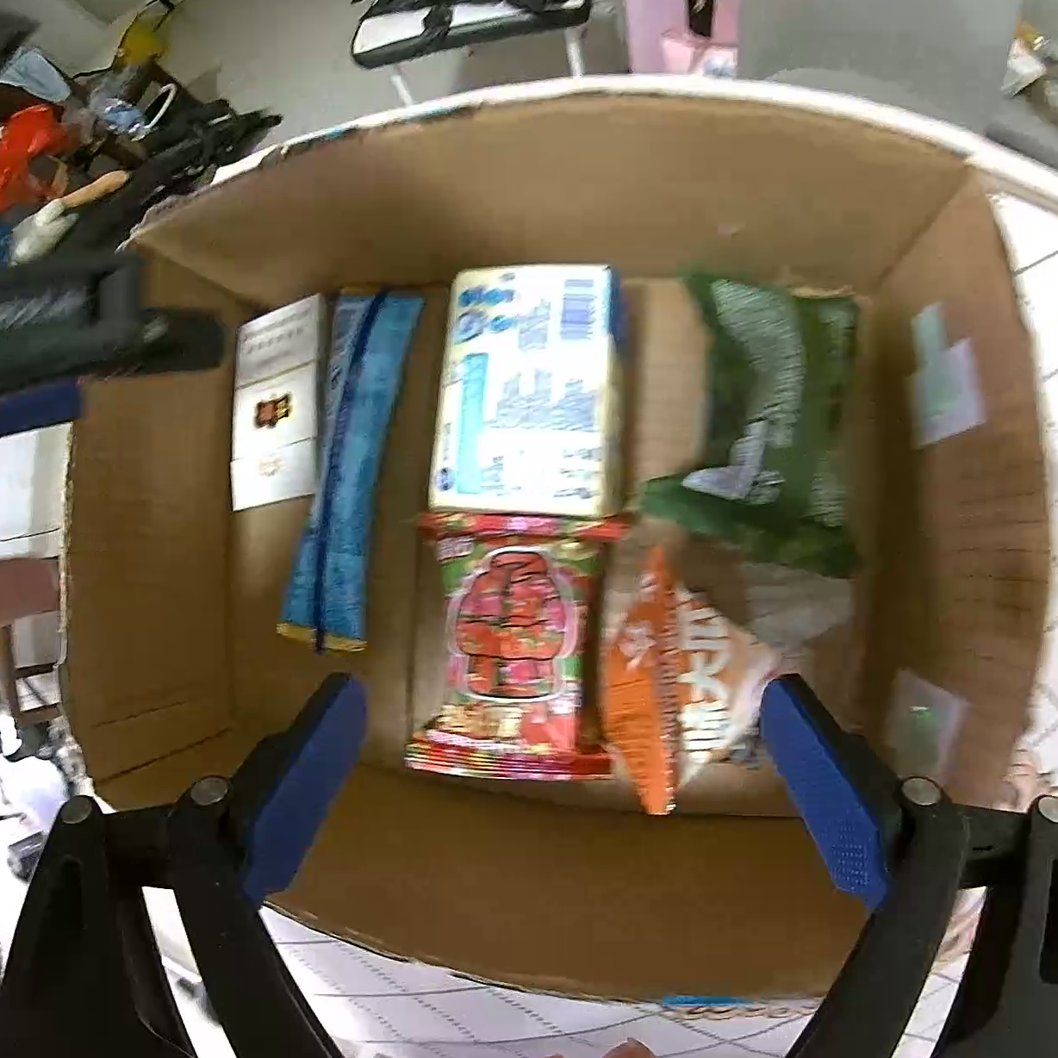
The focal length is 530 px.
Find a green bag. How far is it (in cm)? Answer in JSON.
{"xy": [774, 432], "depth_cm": 16.3}
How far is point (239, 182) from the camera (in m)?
0.144
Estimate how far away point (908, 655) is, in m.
0.173
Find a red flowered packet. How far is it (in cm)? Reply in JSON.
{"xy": [515, 647], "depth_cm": 20.8}
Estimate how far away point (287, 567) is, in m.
0.250
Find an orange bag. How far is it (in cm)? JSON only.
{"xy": [670, 673], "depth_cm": 16.0}
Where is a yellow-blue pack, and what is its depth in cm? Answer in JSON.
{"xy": [528, 388], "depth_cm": 18.8}
